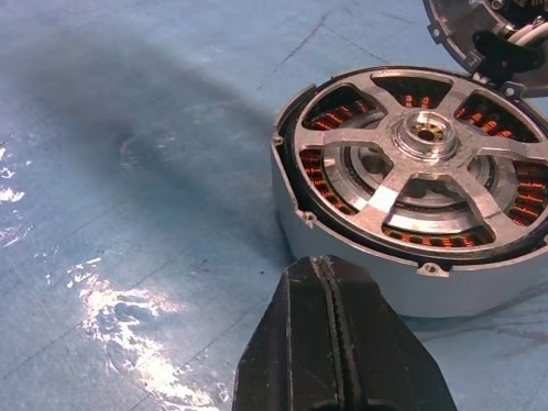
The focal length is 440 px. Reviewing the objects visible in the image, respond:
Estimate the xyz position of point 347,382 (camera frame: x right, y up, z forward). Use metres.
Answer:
(0.011, -0.026, 0.062)

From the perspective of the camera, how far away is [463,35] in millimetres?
157

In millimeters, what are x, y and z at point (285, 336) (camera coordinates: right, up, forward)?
(2, -21, 68)

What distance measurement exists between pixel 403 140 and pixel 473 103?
38mm

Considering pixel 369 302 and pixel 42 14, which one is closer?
pixel 369 302

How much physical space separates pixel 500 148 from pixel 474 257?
0.143 feet

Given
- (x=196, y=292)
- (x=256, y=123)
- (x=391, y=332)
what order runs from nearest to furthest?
(x=391, y=332) < (x=196, y=292) < (x=256, y=123)

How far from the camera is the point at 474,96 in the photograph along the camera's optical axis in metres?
0.157

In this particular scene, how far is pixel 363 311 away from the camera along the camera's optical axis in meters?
0.074

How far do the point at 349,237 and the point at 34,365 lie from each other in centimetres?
9.9

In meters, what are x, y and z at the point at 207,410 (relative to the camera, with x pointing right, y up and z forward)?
(-0.018, -0.057, 0.117)

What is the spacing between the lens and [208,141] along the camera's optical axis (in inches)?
7.45

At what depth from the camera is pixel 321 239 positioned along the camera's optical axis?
126 millimetres

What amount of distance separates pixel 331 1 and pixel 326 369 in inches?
10.44

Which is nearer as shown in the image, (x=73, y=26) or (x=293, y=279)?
(x=293, y=279)

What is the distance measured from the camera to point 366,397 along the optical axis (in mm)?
60

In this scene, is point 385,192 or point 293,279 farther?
point 385,192

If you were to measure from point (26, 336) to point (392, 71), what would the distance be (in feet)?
0.501

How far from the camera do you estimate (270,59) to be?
23.4 cm

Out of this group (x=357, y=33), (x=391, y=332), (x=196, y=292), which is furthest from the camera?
(x=357, y=33)

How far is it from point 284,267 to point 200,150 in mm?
68

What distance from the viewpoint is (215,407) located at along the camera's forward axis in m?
0.118

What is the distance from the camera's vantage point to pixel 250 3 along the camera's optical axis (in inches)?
10.91
